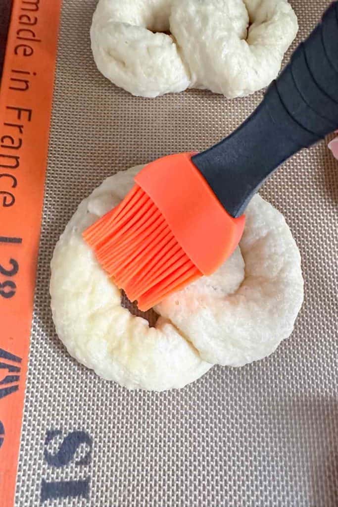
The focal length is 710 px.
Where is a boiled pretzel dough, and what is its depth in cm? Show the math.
Pixel: (188, 314)
Edges: (52, 310), (301, 294)
Span in the image = √((301 − 52)² + (310 − 294)²) = 250 px
True span ≈ 10.2 cm
Depth = focal length × true span ÷ span in the image = 710 × 10.2 ÷ 250 = 29.0 cm
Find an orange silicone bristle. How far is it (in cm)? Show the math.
Pixel: (164, 232)
Edges: (113, 279), (209, 188)
Span in the image = √((209 − 113)² + (279 − 188)²) = 132 px
True span ≈ 4.9 cm
Depth = focal length × true span ÷ span in the image = 710 × 4.9 ÷ 132 = 26.4 cm
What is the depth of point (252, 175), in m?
0.247
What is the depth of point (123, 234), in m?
0.274
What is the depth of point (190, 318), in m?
0.285
